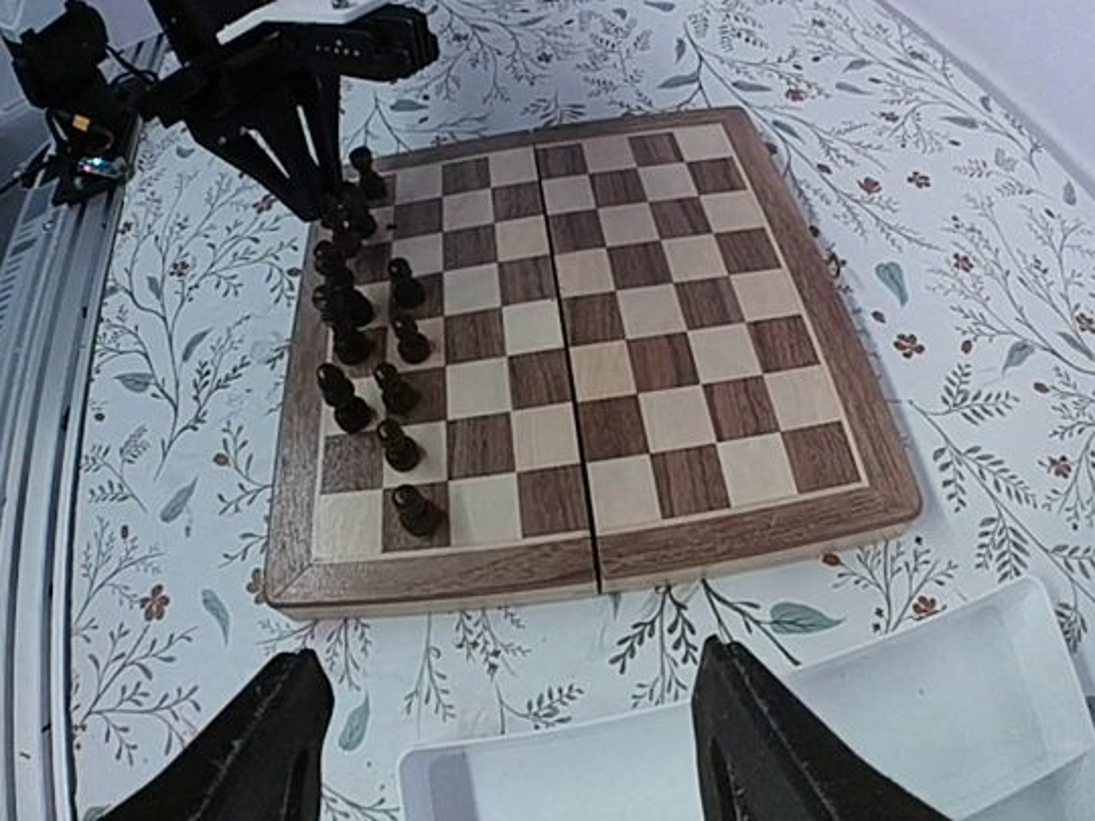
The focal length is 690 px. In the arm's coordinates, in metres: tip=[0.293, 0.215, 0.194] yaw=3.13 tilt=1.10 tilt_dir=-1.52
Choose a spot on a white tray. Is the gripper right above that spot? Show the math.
White tray: at (962, 704)
Spot straight below the gripper: (568, 746)
Error right in the image ≈ 0.167 m
Error up in the image ≈ -0.011 m (measured parallel to the ground, though from here the point appears above the landing spot)
Image right, in the arm's axes = (cos(yaw), sin(yaw)) = (cos(3.13), sin(3.13)) = (-1.000, 0.012)
Image up, in the arm's axes = (-sin(yaw), cos(yaw)) = (-0.012, -1.000)
Move = error right × image right + error up × image up = 0.167 × (-1.000, 0.012) + (-0.011) × (-0.012, -1.000) = (-0.167, 0.013) m
Target = tip + move = (0.293, 0.215) + (-0.167, 0.013) = (0.126, 0.228) m
Length of the move = √((-0.167)² + 0.013²) = 0.168 m
Lined up (within 0.02 m)? 0.168 ≥ 0.02, so no
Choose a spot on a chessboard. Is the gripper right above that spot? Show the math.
Chessboard: at (649, 406)
Spot straight below the gripper: (568, 746)
Error right in the image ≈ 0.045 m
Error up in the image ≈ 0.141 m
Image right, in the arm's axes = (cos(yaw), sin(yaw)) = (cos(3.13), sin(3.13)) = (-1.000, 0.012)
Image up, in the arm's axes = (-sin(yaw), cos(yaw)) = (-0.012, -1.000)
Move = error right × image right + error up × image up = 0.045 × (-1.000, 0.012) + 0.141 × (-0.012, -1.000) = (-0.047, -0.140) m
Target = tip + move = (0.293, 0.215) + (-0.047, -0.140) = (0.246, 0.075) m
Length of the move = √((-0.047)² + (-0.140)²) = 0.148 m
Lined up (within 0.02 m)? 0.148 ≥ 0.02, so no
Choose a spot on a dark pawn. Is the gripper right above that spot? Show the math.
Dark pawn: at (402, 455)
Spot straight below the gripper: (568, 746)
Error right in the image ≈ -0.063 m
Error up in the image ≈ 0.123 m
Image right, in the arm's axes = (cos(yaw), sin(yaw)) = (cos(3.13), sin(3.13)) = (-1.000, 0.012)
Image up, in the arm's axes = (-sin(yaw), cos(yaw)) = (-0.012, -1.000)
Move = error right × image right + error up × image up = -0.063 × (-1.000, 0.012) + 0.123 × (-0.012, -1.000) = (0.062, -0.124) m
Target = tip + move = (0.293, 0.215) + (0.062, -0.124) = (0.355, 0.091) m
Length of the move = √(0.062² + (-0.124)²) = 0.139 m
Lined up (within 0.02 m)? 0.139 ≥ 0.02, so no
